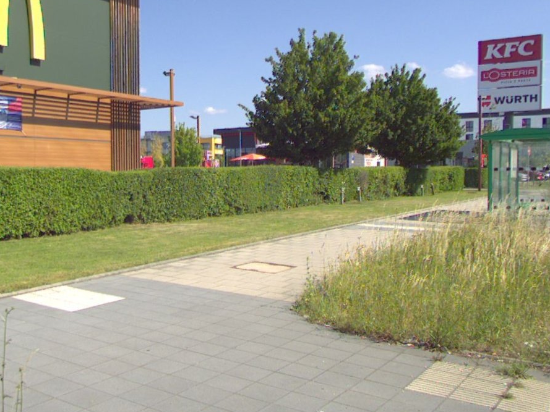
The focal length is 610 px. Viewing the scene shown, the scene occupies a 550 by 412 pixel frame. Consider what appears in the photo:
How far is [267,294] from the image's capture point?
764 centimetres

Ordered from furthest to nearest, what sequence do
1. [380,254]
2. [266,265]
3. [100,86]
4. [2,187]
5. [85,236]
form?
[100,86]
[85,236]
[2,187]
[266,265]
[380,254]

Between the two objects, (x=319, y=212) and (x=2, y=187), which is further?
(x=319, y=212)

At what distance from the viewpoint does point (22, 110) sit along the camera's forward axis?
18.6m

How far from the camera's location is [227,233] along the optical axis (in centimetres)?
1344

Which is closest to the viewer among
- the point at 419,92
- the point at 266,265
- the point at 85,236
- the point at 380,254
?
the point at 380,254

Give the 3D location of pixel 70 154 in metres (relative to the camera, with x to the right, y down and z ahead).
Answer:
(-7.05, -1.74, 20.43)

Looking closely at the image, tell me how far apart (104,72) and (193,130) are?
2633 centimetres

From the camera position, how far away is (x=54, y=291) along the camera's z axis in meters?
7.34

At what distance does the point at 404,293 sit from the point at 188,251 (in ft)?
15.2

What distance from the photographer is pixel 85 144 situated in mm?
20995

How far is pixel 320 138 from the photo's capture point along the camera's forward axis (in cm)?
2354

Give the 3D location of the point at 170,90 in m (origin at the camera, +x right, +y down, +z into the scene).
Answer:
(-4.63, -4.95, 26.95)

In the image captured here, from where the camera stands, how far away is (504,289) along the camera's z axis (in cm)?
651

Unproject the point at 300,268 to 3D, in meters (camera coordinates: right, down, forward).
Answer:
(0.36, 0.91, 9.59)

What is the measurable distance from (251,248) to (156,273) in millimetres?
3079

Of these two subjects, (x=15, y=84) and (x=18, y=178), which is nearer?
(x=18, y=178)

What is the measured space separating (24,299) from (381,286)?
402 centimetres

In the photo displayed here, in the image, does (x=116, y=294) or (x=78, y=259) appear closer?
(x=116, y=294)

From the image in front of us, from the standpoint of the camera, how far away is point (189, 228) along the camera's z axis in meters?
14.3

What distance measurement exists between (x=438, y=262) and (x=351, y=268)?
1.11 meters

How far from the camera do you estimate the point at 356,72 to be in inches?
982

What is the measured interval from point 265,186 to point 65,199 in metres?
8.47
